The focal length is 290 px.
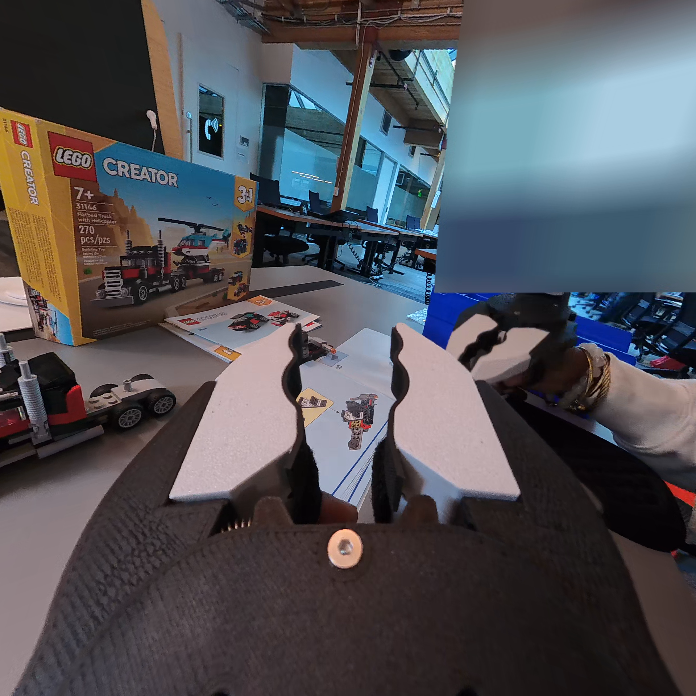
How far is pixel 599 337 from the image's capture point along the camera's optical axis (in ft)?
1.666

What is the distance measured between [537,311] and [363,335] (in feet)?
0.872

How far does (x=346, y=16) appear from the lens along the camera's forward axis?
3732 millimetres

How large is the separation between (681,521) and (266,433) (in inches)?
13.62

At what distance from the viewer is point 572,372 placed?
28.7 centimetres

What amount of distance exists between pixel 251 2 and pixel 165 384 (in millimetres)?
5892

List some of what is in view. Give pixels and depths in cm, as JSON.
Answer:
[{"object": "lego box", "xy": [132, 233], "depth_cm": 30.1}, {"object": "open instruction booklet", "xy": [350, 410], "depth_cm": 29.4}]

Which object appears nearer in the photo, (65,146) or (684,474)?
(65,146)

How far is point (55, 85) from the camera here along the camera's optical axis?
0.971ft

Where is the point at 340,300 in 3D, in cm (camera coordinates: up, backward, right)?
(10.7, -66.0, -1.7)

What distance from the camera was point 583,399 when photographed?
29.6cm

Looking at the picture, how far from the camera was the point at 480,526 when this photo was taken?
0.184ft

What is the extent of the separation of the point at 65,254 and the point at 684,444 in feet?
1.934

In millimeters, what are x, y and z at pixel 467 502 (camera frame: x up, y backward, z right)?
(-32, -60, 25)

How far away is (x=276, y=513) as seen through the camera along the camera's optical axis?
0.057 metres

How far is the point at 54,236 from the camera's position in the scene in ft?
0.815

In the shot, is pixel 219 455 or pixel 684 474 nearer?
pixel 219 455

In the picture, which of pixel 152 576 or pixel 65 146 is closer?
pixel 152 576
